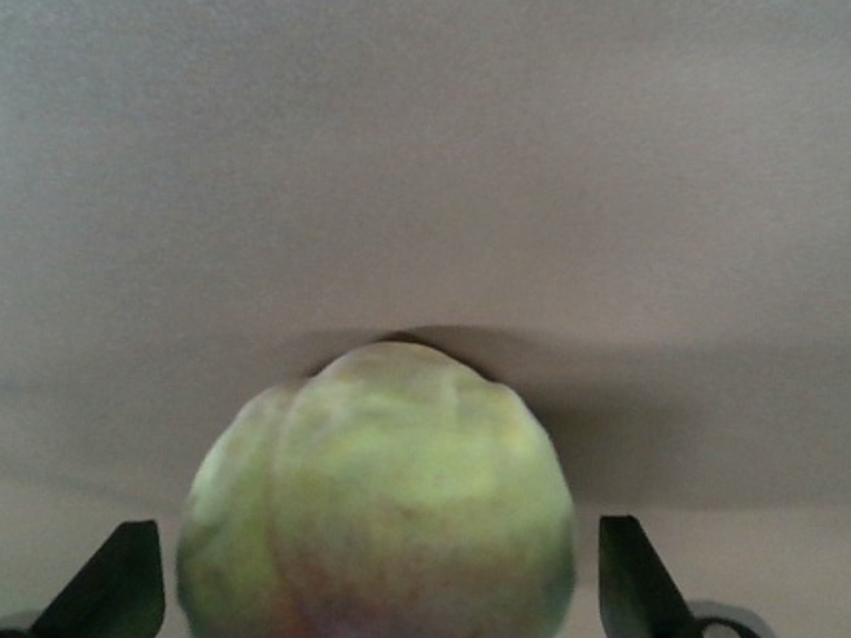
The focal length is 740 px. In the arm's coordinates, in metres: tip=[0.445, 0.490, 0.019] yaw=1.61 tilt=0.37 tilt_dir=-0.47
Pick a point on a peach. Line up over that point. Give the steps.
Peach: at (376, 548)
Going straight down, the gripper lands at: (400, 471)
Error right in the image ≈ 0.008 m, after correcting for the viewing angle (in raw pixels, the point is left of the landing spot)
Error up in the image ≈ 0.027 m, after correcting for the viewing angle (in raw pixels, the point is below the landing spot)
Image right, in the arm's axes = (cos(yaw), sin(yaw)) = (cos(1.61), sin(1.61)) = (-0.039, 0.999)
Image up, in the arm's axes = (-sin(yaw), cos(yaw)) = (-0.999, -0.039)
Move = error right × image right + error up × image up = 0.008 × (-0.039, 0.999) + 0.027 × (-0.999, -0.039) = (-0.027, 0.007) m
New position = tip + move = (0.445, 0.490) + (-0.027, 0.007) = (0.418, 0.497) m
Length of the move = √((-0.027)² + 0.007²) = 0.028 m
Already lined up (within 0.02 m)? 0.028 ≥ 0.02, so no
